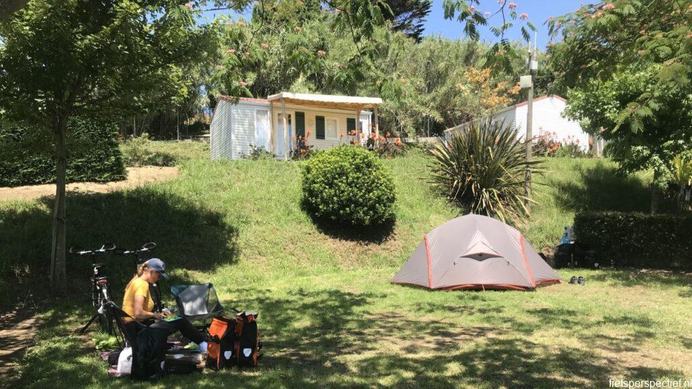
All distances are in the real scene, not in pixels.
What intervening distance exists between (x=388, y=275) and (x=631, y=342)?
5.97 metres

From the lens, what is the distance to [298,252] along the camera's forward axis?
1275 cm

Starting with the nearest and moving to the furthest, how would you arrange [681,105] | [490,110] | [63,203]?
[63,203] → [681,105] → [490,110]

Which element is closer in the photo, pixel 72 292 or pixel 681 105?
pixel 72 292

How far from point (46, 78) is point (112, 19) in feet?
4.89

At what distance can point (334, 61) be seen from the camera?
2748 centimetres

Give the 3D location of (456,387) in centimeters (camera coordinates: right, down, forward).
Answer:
(99, 174, 465)

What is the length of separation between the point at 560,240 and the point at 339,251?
21.8ft

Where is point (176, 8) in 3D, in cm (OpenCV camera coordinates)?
(-210, -230, 640)

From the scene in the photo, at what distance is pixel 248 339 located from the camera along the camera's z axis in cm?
530

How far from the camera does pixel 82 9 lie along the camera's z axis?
8.65 metres

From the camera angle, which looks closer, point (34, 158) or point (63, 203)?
point (63, 203)

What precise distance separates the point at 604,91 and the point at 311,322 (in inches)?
521

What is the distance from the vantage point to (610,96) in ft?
52.1

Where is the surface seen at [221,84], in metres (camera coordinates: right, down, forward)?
(-1.56, -1.38, 6.49)

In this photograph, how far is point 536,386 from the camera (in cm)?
462

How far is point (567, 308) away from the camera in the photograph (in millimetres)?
8086

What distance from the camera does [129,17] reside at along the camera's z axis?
842 centimetres

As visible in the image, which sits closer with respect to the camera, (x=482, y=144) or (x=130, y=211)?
(x=130, y=211)

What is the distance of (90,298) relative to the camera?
8.54 meters

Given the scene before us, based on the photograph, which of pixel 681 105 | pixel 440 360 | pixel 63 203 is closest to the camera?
pixel 440 360

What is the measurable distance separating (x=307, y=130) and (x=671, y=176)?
45.8 feet

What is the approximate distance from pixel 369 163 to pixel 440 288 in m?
4.78
